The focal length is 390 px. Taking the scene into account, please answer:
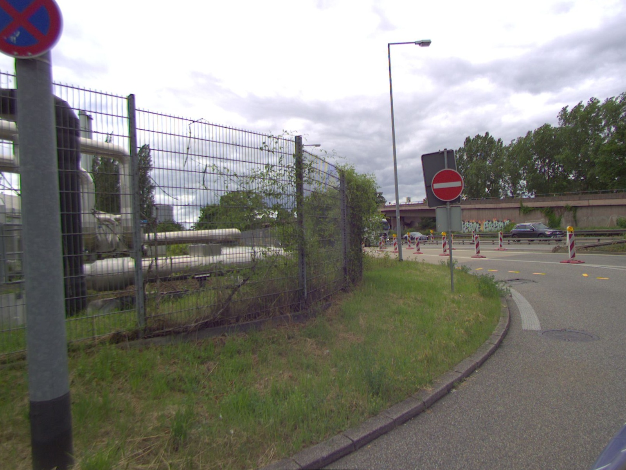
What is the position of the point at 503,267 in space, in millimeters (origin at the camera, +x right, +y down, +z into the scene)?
(8020, 1319, 16108)

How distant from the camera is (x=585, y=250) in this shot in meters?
19.7

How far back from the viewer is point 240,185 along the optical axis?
5.27 meters

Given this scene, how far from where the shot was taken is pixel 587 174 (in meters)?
62.6

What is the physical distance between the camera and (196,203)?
15.7 ft

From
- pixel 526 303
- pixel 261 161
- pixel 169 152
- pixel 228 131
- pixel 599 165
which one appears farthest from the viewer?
pixel 599 165

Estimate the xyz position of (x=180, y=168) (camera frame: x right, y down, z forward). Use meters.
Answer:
(-1.57, -0.76, 4.63)

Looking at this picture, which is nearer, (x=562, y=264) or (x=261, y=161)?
(x=261, y=161)

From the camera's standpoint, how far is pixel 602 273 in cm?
1247

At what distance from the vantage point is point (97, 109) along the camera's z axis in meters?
4.03

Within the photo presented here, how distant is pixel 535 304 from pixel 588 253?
1298 cm

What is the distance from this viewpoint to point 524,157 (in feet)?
219

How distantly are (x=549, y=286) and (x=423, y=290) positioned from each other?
4.55 m

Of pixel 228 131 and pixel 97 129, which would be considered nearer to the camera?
pixel 97 129

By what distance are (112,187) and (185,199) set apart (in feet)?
2.79

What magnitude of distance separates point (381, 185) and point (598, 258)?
1268 cm

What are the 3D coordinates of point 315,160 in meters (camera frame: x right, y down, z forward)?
(0.05, -1.24, 6.72)

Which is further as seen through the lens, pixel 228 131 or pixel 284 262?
pixel 284 262

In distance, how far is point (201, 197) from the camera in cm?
481

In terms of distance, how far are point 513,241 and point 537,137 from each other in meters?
44.2

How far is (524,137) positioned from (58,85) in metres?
84.4

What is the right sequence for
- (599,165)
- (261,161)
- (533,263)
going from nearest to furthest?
(261,161)
(533,263)
(599,165)

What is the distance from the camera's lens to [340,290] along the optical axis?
7.57 metres
